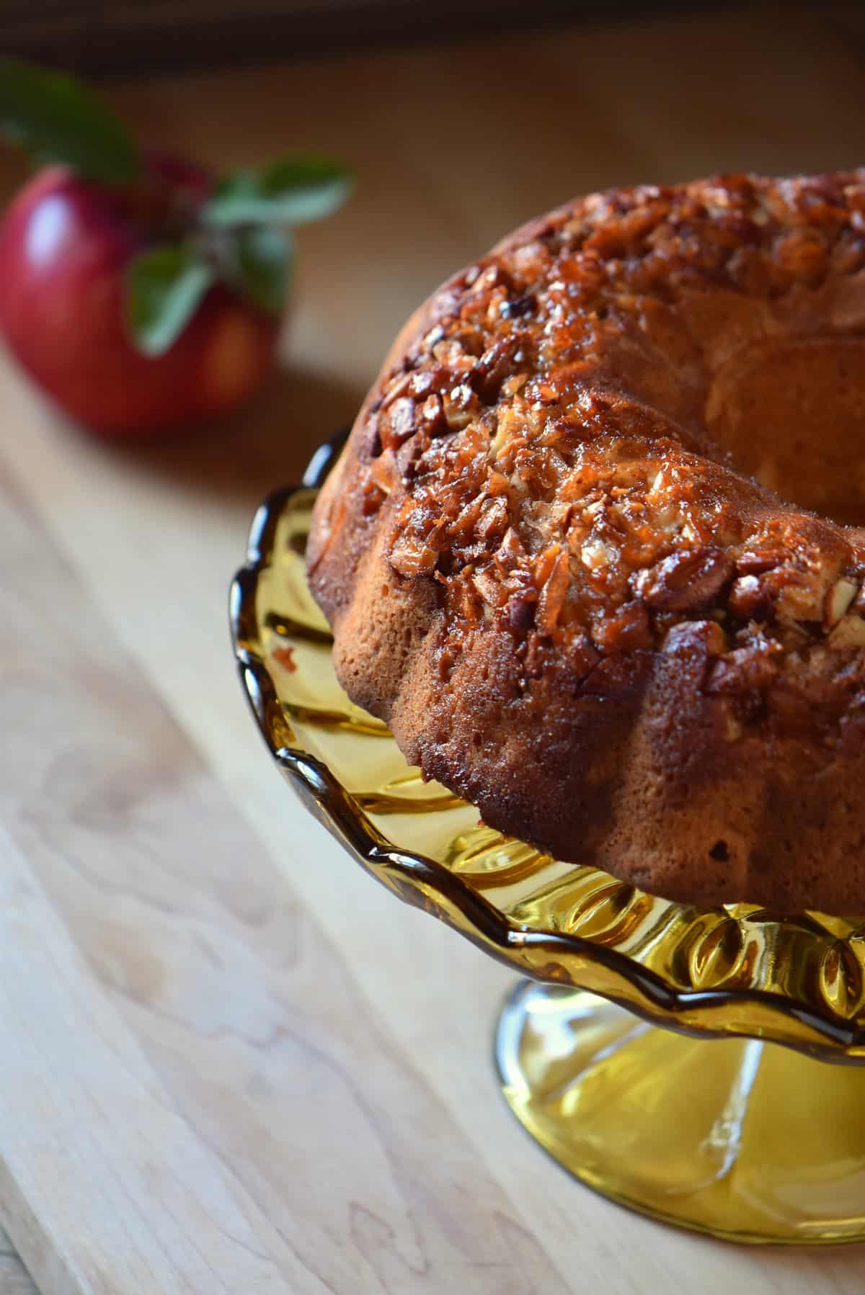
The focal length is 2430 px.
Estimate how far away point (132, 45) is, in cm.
81.0
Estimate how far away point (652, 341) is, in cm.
50.2
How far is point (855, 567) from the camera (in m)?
0.46
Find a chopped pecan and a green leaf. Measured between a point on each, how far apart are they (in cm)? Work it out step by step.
Chopped pecan: pixel (685, 579), depth ≈ 45.7 cm
Green leaf: pixel (280, 193), depth ≈ 67.9 cm
Offset in the image plane ≈ 14.5 cm
Depth offset = 67.9 - 45.7 = 22.2 cm
Distance = √(offset in the image plane² + depth offset²) = √(14.5² + 22.2²) = 26.5 cm
